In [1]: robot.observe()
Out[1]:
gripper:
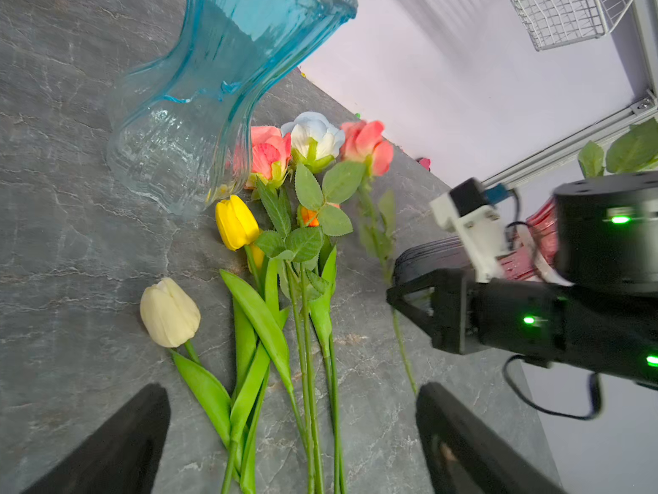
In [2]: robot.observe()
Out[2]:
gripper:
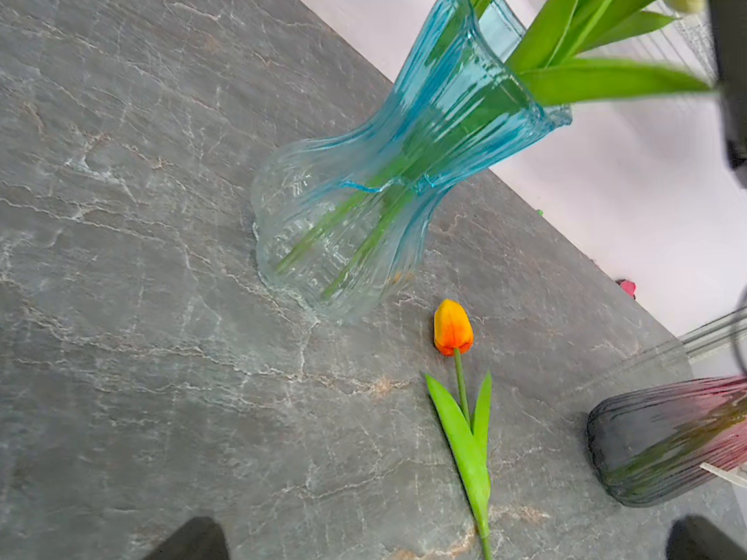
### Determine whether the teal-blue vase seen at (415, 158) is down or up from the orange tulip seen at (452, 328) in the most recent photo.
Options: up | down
up

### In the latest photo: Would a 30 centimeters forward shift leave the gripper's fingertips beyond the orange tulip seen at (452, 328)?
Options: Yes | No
Yes

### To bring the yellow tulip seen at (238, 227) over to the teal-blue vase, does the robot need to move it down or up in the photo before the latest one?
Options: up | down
up

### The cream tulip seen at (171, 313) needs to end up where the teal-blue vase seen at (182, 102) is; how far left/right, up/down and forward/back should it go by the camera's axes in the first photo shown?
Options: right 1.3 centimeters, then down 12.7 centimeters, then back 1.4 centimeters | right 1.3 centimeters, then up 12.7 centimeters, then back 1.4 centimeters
right 1.3 centimeters, then up 12.7 centimeters, then back 1.4 centimeters

